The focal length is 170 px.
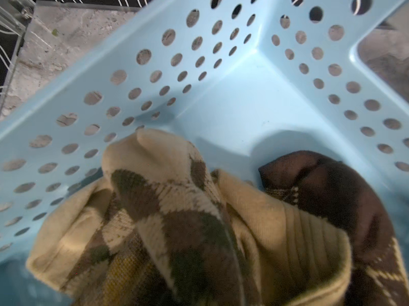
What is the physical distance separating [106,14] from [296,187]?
22.4 centimetres

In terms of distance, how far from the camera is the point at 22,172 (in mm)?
86

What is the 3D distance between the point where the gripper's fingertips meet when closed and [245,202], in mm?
31

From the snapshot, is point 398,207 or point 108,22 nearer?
point 398,207

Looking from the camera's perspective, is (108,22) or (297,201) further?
(108,22)

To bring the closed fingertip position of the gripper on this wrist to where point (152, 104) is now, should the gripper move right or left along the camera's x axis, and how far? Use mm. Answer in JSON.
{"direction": "left", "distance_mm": 35}

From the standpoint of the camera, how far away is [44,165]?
0.091 m

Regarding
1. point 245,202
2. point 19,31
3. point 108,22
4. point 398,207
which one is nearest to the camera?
point 245,202

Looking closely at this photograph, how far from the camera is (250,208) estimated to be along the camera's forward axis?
9.7cm

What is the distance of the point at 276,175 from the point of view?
121mm

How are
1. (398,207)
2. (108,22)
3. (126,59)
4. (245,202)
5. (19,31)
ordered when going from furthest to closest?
(19,31) > (108,22) > (398,207) > (245,202) > (126,59)

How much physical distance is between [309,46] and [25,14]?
29.8 cm

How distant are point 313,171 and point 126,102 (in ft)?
0.390

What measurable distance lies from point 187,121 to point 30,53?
0.568ft

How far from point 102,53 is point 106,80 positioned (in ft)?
0.040

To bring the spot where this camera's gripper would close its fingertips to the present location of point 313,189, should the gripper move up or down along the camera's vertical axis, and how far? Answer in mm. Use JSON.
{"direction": "up", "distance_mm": 26}

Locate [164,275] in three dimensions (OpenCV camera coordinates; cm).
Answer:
(-1.4, 4.1, 6.3)

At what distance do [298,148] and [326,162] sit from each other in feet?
0.087

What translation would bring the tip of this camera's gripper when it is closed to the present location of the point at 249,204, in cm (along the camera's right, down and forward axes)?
(2.5, -1.9, 0.0)

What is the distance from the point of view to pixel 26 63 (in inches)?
6.40

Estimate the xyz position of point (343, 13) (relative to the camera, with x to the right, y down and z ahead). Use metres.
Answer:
(0.071, -0.067, 0.084)

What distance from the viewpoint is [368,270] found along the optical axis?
0.078 meters

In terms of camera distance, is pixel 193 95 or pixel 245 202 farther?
pixel 193 95

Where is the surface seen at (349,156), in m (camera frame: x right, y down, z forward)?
(0.111, 0.002, 0.132)

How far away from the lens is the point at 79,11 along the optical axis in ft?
0.551

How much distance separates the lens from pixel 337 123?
0.129m

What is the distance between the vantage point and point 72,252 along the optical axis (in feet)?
0.340
